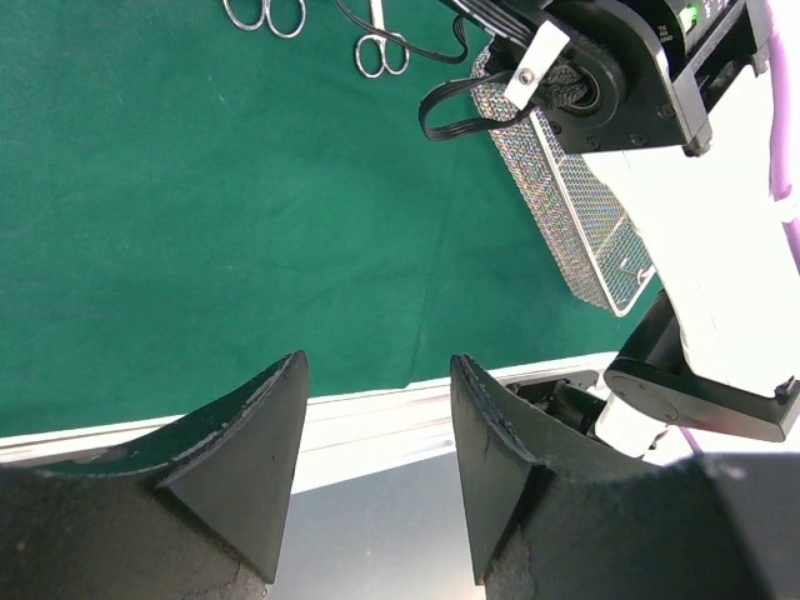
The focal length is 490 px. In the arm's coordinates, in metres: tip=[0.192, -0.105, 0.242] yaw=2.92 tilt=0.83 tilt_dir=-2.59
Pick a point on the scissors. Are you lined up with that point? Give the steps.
Scissors: at (384, 68)
Where the gripper would land if lowered vertically: (178, 237)
Gap right in the picture ≈ 0.163 m
Gap up in the picture ≈ 0.110 m
Picture right, in the arm's axes = (cos(yaw), sin(yaw)) = (cos(2.92), sin(2.92)) = (-0.976, 0.220)
Picture up, in the arm's axes = (-sin(yaw), cos(yaw)) = (-0.220, -0.976)
Move = gap right × picture right + gap up × picture up = 0.163 × (-0.976, 0.220) + 0.110 × (-0.220, -0.976) = (-0.183, -0.071) m
Target = tip + move = (0.192, -0.105) + (-0.183, -0.071) = (0.009, -0.176) m
Distance to move = √((-0.183)² + (-0.071)²) = 0.196 m
Lined up (within 0.02 m)? 0.196 ≥ 0.02, so no
